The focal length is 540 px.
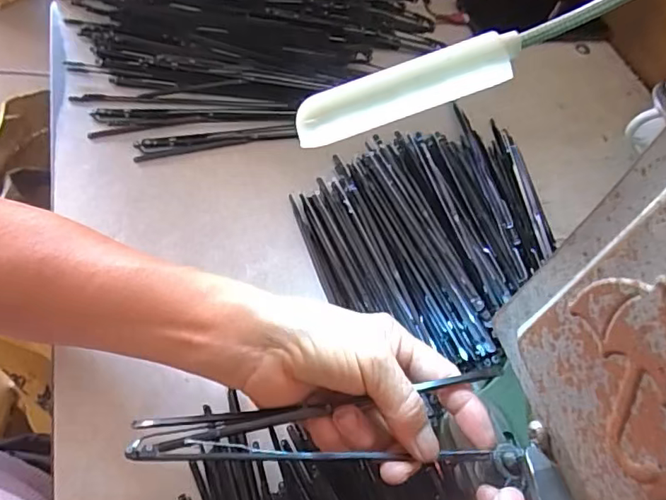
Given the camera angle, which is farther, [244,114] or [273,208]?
[244,114]

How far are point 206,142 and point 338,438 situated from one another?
0.898ft

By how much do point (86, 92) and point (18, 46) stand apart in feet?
4.525

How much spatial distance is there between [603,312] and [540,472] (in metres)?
0.126

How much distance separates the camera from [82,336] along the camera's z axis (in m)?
0.281

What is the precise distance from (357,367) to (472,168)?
26.6 centimetres

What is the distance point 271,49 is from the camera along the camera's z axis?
48.7cm

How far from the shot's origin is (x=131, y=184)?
15.91 inches

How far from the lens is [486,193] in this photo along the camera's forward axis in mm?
439

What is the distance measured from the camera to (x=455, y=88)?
7.89 inches

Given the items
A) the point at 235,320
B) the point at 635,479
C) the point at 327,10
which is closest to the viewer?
the point at 635,479

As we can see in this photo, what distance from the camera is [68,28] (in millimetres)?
491

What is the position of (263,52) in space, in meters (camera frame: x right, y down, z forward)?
(-0.063, -0.178, 0.485)

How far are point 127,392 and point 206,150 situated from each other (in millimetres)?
203

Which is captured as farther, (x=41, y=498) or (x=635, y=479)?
(x=41, y=498)

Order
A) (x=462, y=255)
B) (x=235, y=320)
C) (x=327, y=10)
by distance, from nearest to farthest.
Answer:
(x=235, y=320) → (x=462, y=255) → (x=327, y=10)

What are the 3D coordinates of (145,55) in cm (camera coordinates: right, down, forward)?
(-16.3, -16.9, 46.6)

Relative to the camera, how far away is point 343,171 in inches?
17.26

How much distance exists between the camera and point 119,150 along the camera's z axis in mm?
419

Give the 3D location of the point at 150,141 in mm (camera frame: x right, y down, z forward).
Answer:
(-145, -87, 426)

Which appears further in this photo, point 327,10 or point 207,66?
point 327,10

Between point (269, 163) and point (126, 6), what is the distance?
213 mm

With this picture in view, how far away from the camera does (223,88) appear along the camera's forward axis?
0.467 meters
